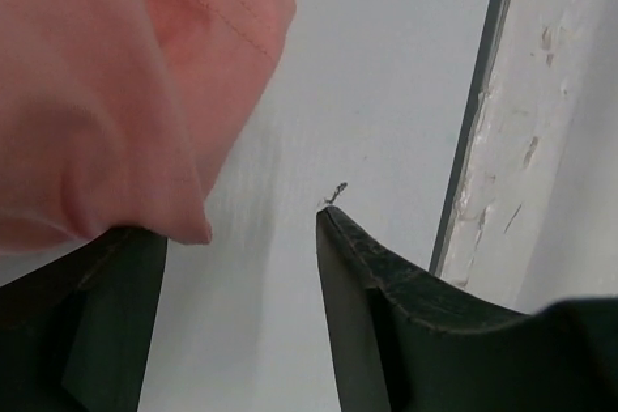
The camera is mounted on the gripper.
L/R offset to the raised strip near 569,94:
17 centimetres right
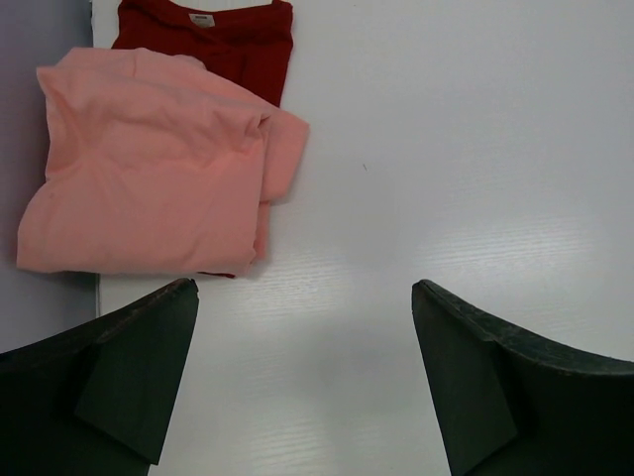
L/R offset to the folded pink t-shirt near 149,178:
14 centimetres left
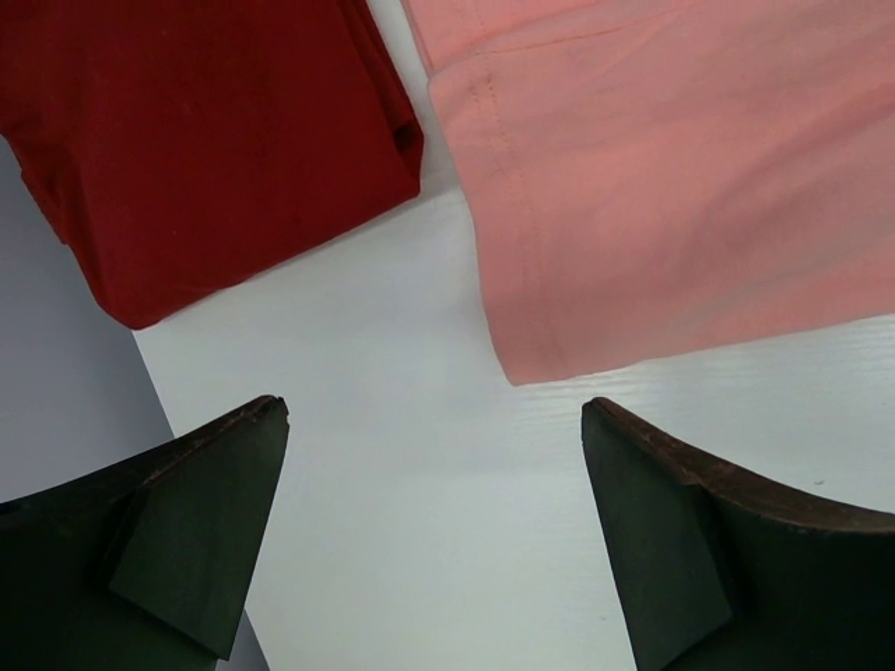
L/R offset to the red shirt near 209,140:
10 centimetres left
